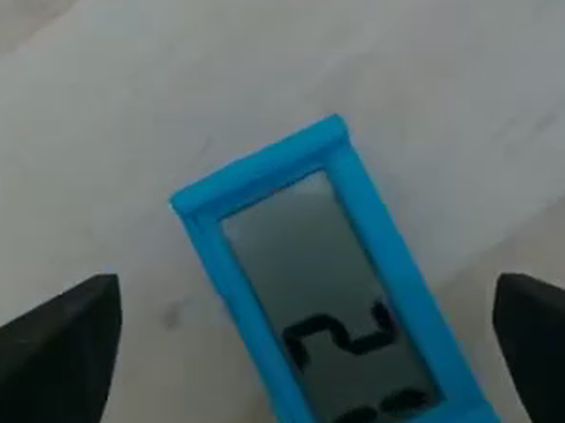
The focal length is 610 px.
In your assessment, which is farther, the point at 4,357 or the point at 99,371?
the point at 99,371

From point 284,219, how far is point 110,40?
5.3 centimetres

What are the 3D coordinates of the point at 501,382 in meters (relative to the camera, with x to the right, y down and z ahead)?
(0.043, 0.033, 0.124)

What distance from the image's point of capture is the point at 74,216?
0.124 meters

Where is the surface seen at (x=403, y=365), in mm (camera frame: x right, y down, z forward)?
(23, 30, 121)

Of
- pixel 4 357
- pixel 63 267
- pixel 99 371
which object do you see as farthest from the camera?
pixel 63 267

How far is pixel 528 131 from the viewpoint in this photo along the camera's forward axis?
0.420 ft

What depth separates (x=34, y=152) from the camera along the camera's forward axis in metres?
0.124

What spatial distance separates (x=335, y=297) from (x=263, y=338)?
0.85 inches

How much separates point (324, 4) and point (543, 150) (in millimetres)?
54

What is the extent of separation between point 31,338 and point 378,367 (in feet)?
0.227

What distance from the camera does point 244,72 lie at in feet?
0.417

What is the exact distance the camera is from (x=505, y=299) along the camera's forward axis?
0.107m

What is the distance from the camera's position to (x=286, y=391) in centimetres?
10.7

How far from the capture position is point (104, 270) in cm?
12.3

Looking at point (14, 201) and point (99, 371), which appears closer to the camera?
point (99, 371)

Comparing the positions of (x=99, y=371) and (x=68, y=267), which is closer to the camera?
(x=99, y=371)

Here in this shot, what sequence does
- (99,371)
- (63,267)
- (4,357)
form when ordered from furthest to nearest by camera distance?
(63,267) → (99,371) → (4,357)

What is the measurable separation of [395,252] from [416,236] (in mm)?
18

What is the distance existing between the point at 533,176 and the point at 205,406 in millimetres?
81

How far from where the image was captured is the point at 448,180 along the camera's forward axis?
0.416 ft

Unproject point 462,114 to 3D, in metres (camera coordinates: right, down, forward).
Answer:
(0.037, -0.020, 0.128)

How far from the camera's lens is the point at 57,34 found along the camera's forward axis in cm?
12.6
